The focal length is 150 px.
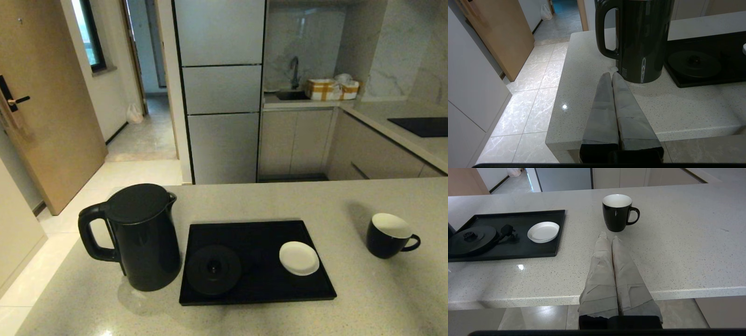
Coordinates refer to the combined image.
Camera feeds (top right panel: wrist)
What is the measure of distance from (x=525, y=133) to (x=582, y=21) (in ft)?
6.251

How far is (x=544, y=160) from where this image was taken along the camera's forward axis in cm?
118.8

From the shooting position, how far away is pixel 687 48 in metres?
0.544

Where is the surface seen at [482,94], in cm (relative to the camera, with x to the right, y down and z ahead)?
(-108.8, 8.1, 142.6)

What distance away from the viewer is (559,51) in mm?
2613

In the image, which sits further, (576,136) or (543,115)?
(543,115)

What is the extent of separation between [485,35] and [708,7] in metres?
2.547

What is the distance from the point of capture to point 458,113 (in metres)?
1.186

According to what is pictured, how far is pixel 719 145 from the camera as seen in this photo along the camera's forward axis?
1.125 metres

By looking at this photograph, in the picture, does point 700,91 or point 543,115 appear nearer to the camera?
point 700,91

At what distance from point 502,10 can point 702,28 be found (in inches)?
90.50

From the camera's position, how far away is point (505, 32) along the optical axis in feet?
6.594

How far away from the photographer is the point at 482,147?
1.359 m

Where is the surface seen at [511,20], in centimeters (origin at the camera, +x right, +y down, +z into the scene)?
(-125.2, -95.9, 220.3)

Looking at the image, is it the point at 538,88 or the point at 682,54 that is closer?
the point at 682,54

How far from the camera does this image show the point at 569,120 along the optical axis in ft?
1.295

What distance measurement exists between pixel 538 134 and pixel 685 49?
1.332 meters
